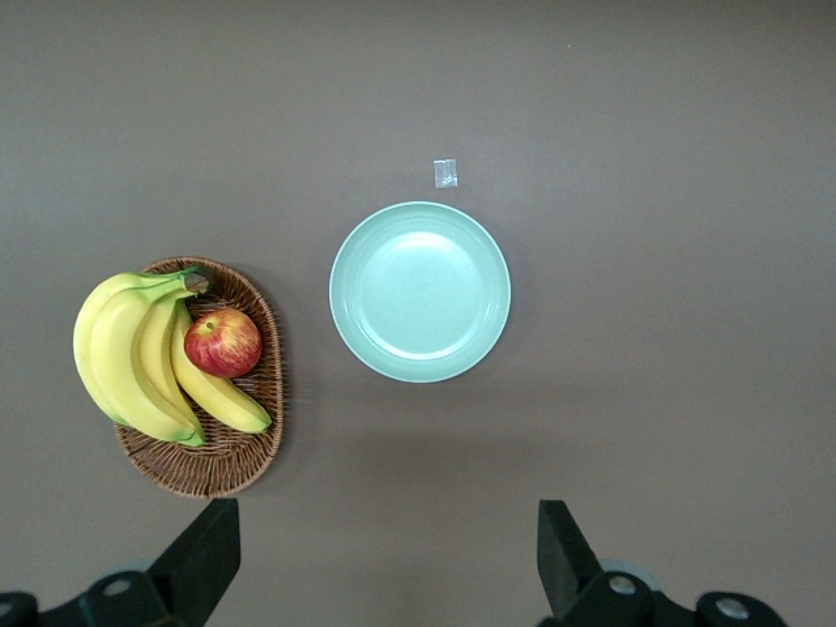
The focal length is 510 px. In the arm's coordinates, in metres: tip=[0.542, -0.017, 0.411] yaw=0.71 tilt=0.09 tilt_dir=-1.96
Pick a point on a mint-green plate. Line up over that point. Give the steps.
Mint-green plate: at (419, 294)
Going straight down, the gripper lands at: (442, 327)
Error right in the image: about -0.025 m
Error up in the image: about 0.036 m
Image right, in the arm's axes = (cos(yaw), sin(yaw)) = (cos(0.71), sin(0.71)) = (0.758, 0.652)
Image up, in the arm's axes = (-sin(yaw), cos(yaw)) = (-0.652, 0.758)
Move = error right * image right + error up * image up = -0.025 * (0.758, 0.652) + 0.036 * (-0.652, 0.758) = (-0.042, 0.011) m
Target = tip + move = (0.542, -0.017) + (-0.042, 0.011) = (0.500, -0.006) m
Length of the move = sqrt((-0.042)^2 + 0.011^2) = 0.043 m
Lined up already (within 0.02 m)? 0.043 >= 0.02, so no
